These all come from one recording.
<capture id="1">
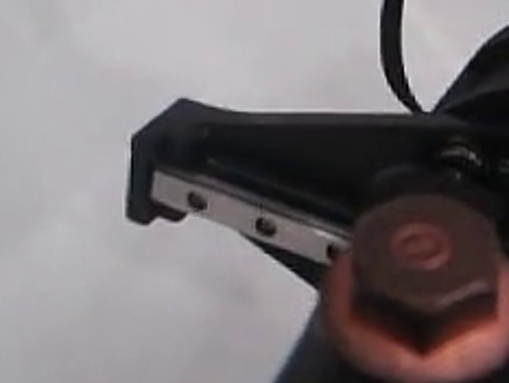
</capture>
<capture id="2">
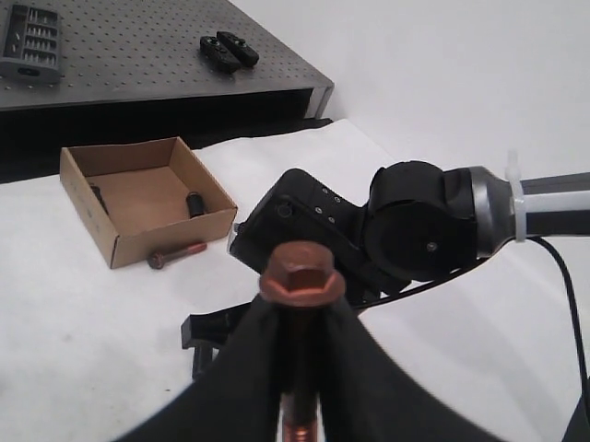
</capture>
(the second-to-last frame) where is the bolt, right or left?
Right.

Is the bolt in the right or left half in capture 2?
Left.

